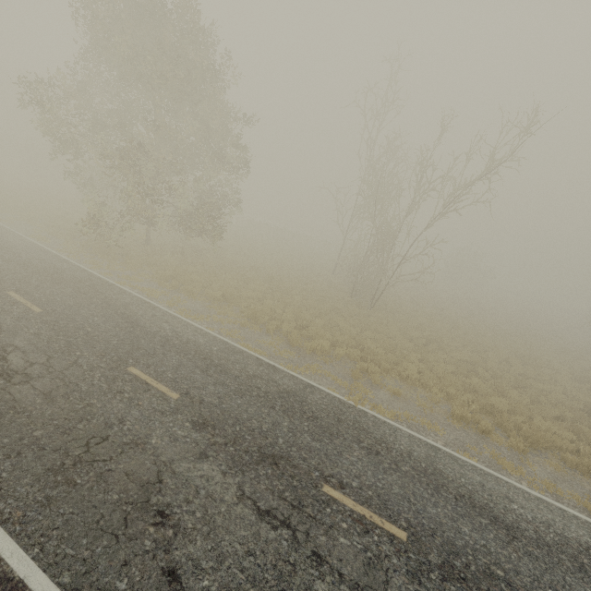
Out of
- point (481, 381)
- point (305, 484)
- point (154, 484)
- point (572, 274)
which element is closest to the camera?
point (154, 484)

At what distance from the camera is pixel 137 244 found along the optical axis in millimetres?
20031

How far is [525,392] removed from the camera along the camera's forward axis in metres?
14.7

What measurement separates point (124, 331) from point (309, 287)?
1325 centimetres

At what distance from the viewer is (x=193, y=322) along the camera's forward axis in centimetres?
1179

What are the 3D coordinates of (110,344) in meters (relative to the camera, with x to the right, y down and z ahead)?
(-5.52, 1.47, 8.81)

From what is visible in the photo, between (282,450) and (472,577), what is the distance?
4.12 metres

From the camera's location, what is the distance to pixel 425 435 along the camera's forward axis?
9289mm

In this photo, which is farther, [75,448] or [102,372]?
[102,372]

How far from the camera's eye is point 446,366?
1463cm

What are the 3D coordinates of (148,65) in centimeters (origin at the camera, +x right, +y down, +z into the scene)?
(-739, -1156, 1483)

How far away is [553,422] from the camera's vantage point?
12.7m

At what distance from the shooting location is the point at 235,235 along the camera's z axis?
108 ft

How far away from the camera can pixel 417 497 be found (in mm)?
6699

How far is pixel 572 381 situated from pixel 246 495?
22.5m

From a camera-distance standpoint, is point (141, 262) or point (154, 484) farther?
point (141, 262)

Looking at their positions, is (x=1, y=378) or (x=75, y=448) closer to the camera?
(x=75, y=448)

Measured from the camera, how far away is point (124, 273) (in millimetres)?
14961

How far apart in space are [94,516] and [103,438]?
1568 millimetres

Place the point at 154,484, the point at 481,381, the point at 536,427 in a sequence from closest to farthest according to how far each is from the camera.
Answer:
the point at 154,484
the point at 536,427
the point at 481,381

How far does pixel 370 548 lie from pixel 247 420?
3.62 meters

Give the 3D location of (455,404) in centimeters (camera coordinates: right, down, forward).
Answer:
(620, 420, 1144)

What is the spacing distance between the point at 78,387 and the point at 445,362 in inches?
620
